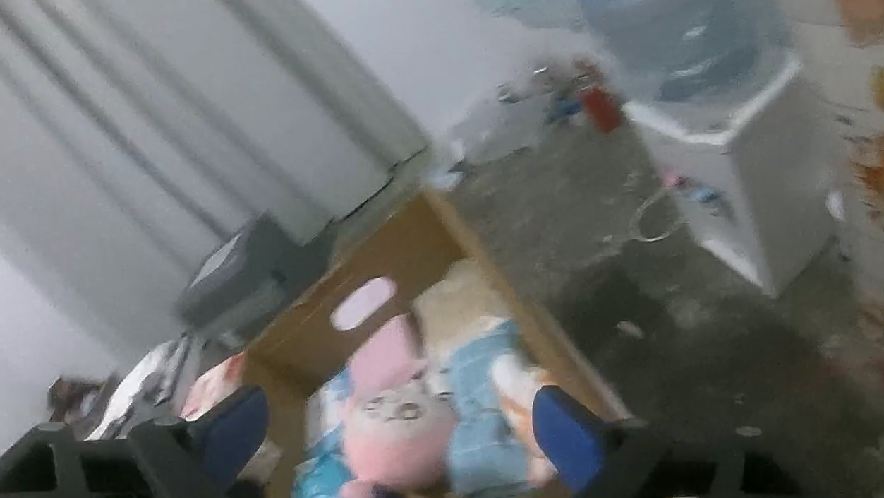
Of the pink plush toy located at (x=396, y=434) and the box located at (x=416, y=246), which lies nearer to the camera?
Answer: pink plush toy
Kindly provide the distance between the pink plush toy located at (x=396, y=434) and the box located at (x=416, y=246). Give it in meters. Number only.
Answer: 0.231
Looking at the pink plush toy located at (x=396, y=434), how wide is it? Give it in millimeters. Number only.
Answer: 89
